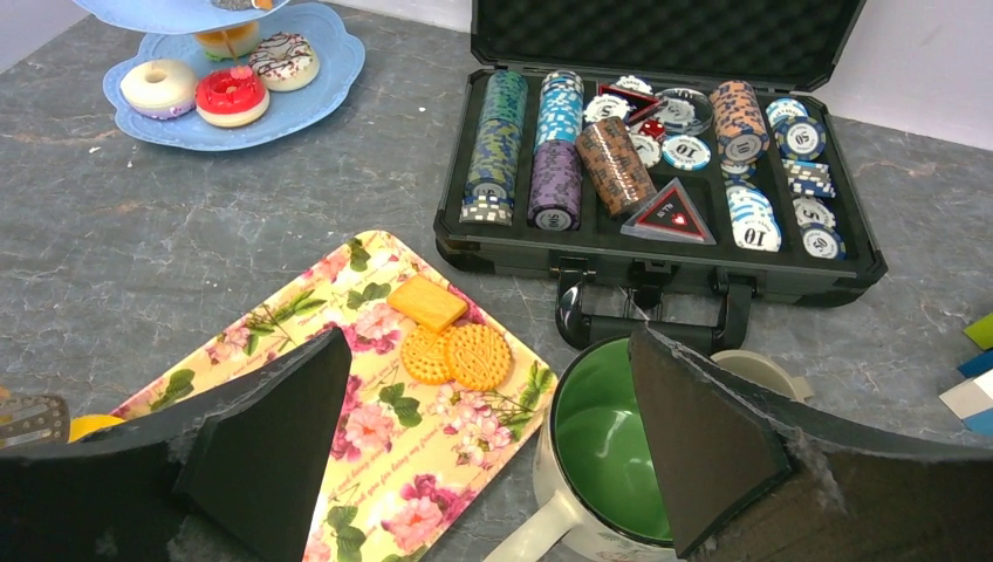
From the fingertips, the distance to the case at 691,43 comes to 43.6 cm.
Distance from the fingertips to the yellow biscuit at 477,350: 20.8 cm.
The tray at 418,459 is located 21.4 cm from the end effector's fingertips.
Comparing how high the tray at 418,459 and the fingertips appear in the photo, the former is lower.
